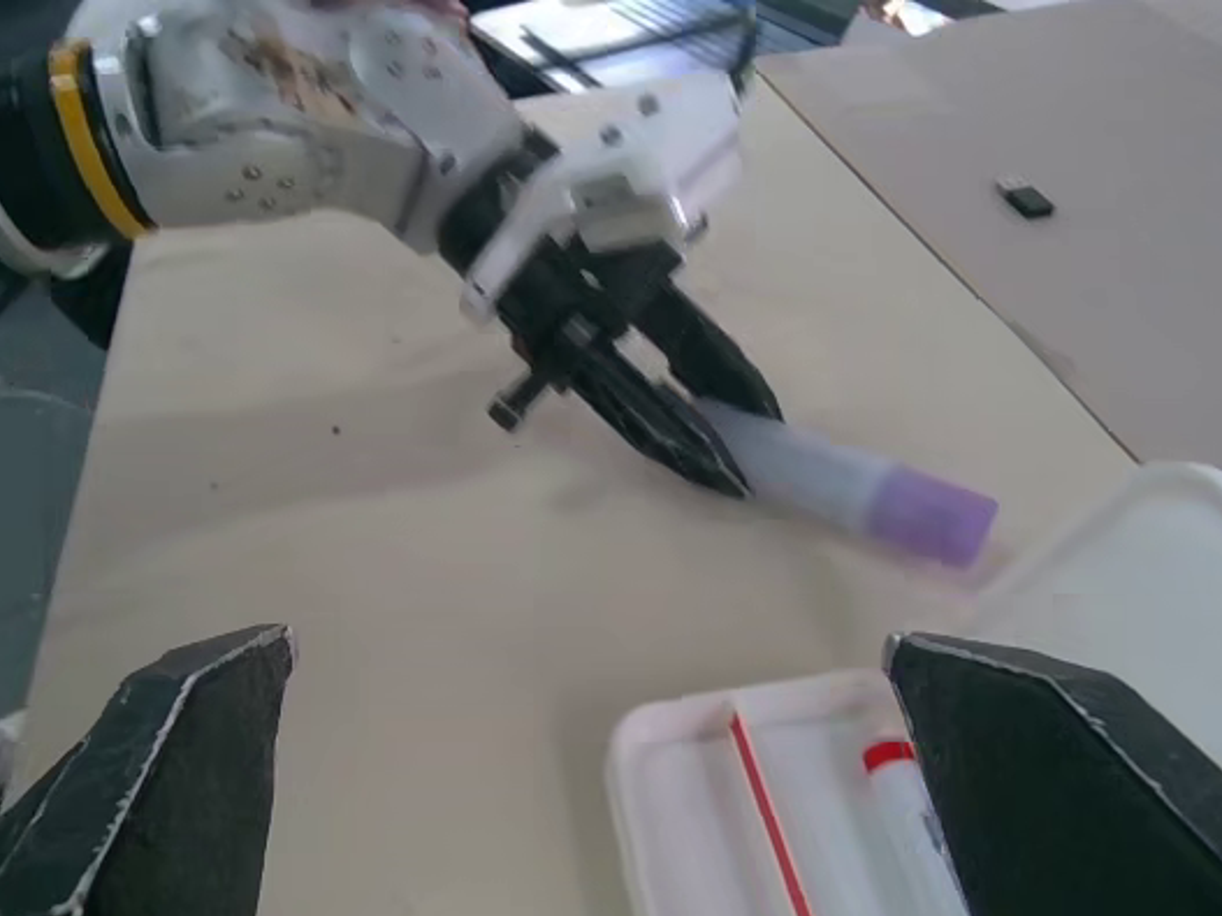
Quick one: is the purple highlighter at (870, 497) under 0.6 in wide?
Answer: no
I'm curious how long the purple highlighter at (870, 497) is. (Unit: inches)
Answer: approx. 3.5 in
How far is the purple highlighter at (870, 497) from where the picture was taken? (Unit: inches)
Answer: approx. 11.9 in
